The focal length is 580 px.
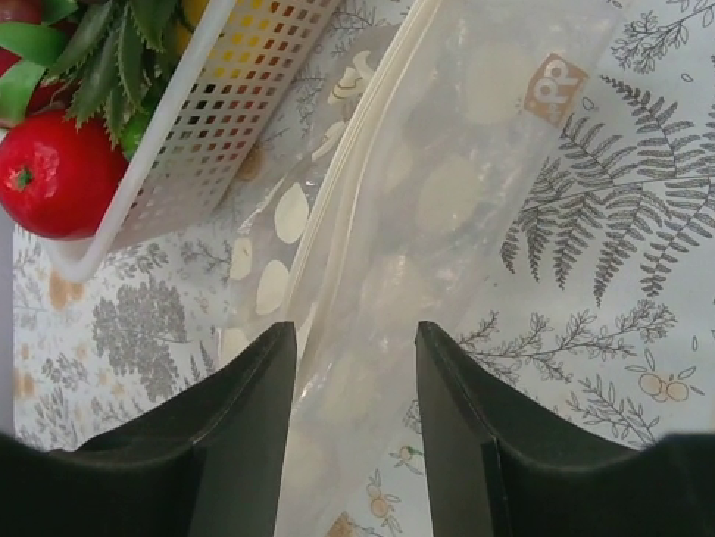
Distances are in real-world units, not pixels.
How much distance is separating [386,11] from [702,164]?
0.188 metres

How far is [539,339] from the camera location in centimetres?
27.8

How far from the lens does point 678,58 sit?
23.5 centimetres

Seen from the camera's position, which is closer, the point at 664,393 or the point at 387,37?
the point at 664,393

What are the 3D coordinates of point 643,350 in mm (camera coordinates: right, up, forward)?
(124, -36, 249)

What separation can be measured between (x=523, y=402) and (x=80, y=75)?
26.5cm

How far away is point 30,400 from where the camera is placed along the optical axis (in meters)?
0.659

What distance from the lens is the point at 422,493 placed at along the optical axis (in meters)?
0.324

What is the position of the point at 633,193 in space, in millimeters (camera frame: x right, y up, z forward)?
(120, 33, 249)

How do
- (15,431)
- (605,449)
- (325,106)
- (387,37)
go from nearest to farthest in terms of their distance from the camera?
(605,449)
(387,37)
(325,106)
(15,431)

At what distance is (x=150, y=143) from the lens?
293 mm

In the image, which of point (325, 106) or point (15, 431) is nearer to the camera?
point (325, 106)

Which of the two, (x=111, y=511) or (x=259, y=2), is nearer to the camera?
(x=111, y=511)

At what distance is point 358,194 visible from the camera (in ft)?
0.527

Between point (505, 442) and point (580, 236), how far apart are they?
20.8 cm

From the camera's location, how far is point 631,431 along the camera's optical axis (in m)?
0.253

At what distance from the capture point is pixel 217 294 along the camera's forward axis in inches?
17.04

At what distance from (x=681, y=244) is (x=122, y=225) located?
0.969 ft

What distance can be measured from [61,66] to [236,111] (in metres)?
0.107

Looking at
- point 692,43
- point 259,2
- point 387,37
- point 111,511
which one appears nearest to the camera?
point 111,511

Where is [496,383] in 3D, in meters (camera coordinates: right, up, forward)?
(0.025, -0.021, 0.104)

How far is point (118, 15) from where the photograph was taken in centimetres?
25.2

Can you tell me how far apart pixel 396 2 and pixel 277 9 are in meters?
0.070
